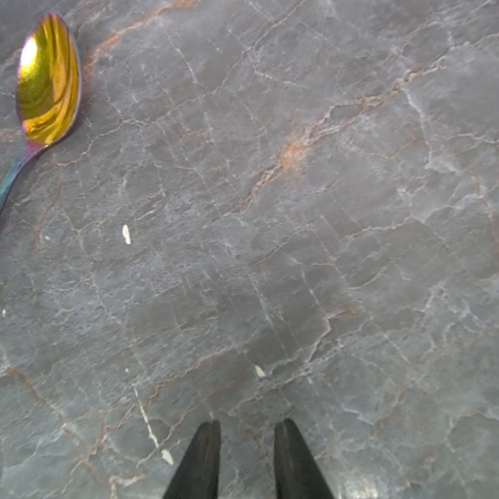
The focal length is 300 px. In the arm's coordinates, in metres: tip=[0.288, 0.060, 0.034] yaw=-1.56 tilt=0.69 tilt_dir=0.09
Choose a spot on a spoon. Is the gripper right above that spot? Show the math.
Spoon: pixel (49, 71)
Spot straight below the gripper: (253, 414)
Gap right in the picture: about -0.093 m
Gap up in the picture: about 0.138 m
Picture right, in the arm's axes = (cos(yaw), sin(yaw)) = (cos(-1.56), sin(-1.56)) = (0.011, -1.000)
Picture up, in the arm's axes = (-sin(yaw), cos(yaw)) = (1.000, 0.011)
Move = gap right * picture right + gap up * picture up = -0.093 * (0.011, -1.000) + 0.138 * (1.000, 0.011) = (0.137, 0.095) m
Target = tip + move = (0.288, 0.060) + (0.137, 0.095) = (0.425, 0.155) m
Length of the move = sqrt(0.137^2 + 0.095^2) = 0.167 m
Lined up (within 0.02 m)? 0.167 >= 0.02, so no
